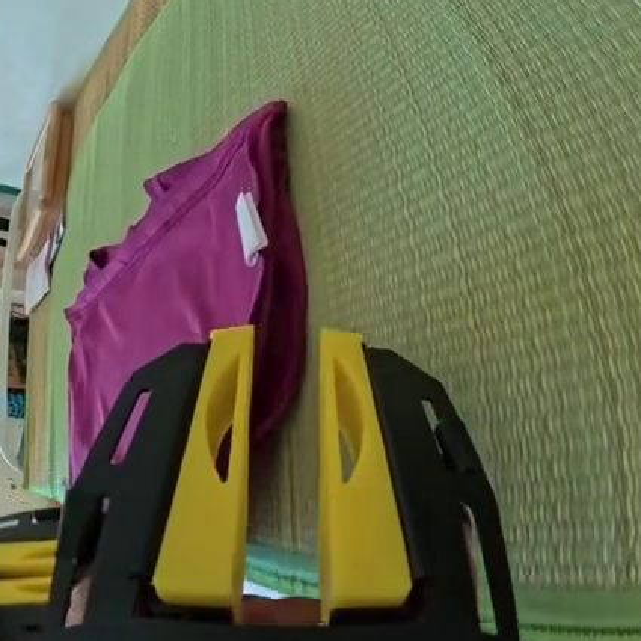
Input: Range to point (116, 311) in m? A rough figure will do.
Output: 0.48 m
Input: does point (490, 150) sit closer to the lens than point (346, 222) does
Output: yes
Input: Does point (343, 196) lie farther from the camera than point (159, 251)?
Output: no
